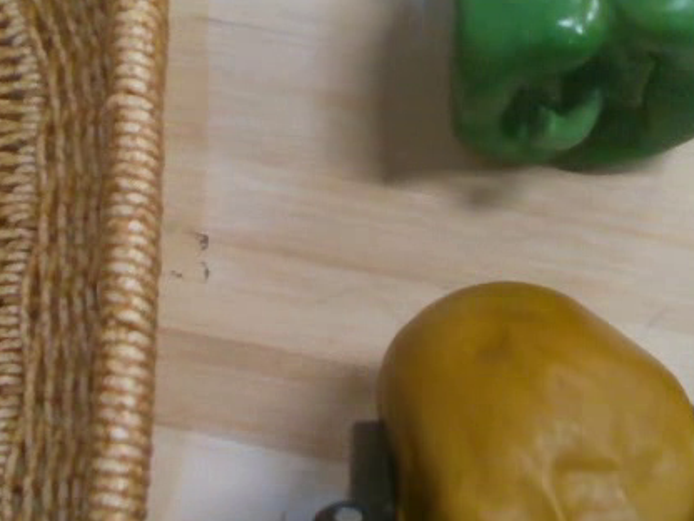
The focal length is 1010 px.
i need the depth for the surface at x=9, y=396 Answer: 24.0 cm
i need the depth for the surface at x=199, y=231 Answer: 25.8 cm
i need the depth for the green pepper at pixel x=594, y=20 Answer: 20.7 cm
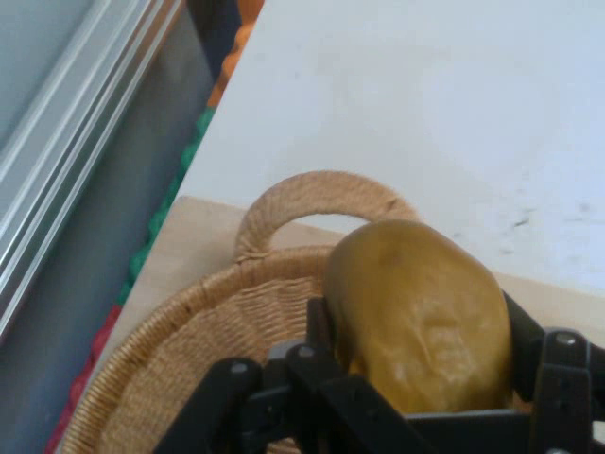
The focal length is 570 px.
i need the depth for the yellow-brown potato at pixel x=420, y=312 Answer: 14.8 cm
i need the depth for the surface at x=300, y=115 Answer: 46.8 cm
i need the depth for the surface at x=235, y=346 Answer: 35.7 cm
